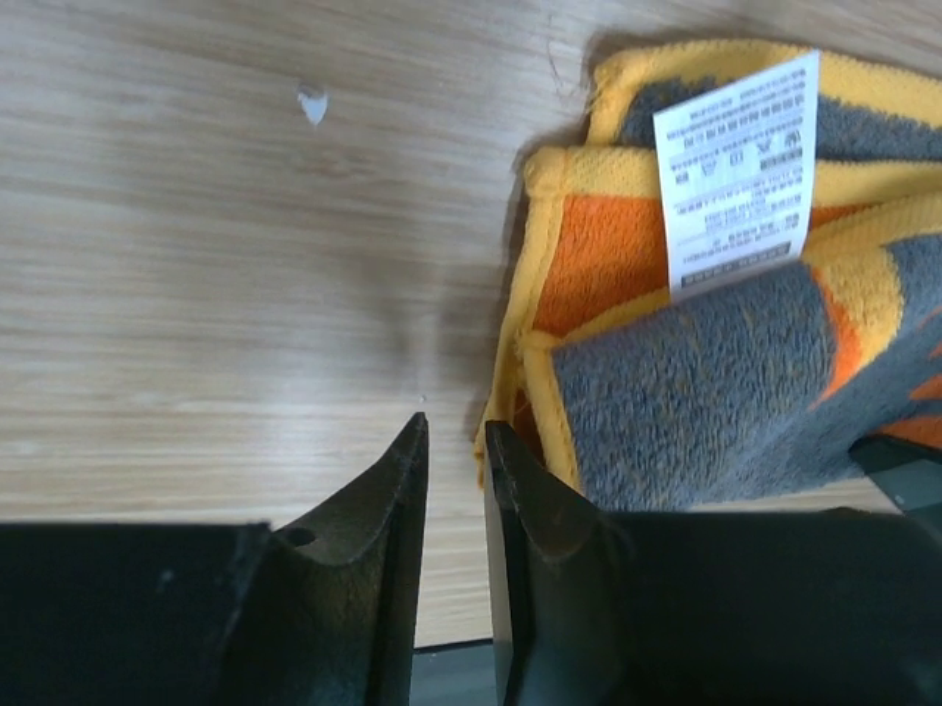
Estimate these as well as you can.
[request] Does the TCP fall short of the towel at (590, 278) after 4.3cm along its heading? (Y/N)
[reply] N
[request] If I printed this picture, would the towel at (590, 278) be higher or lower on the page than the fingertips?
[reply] higher
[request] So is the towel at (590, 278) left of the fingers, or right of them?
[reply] right
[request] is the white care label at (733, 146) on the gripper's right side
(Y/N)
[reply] Y
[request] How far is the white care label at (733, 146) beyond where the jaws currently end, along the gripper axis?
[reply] 2.1cm
